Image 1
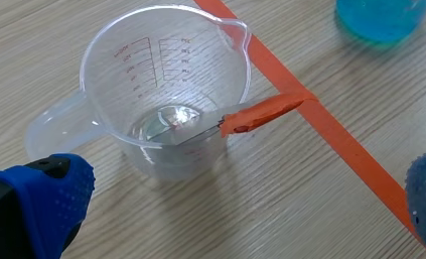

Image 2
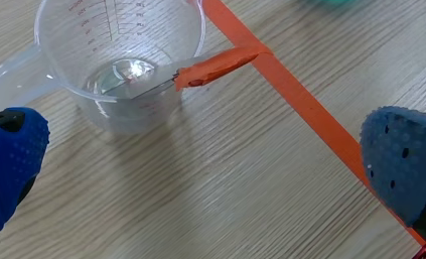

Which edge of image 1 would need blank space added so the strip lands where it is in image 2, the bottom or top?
bottom
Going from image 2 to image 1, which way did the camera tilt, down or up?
up
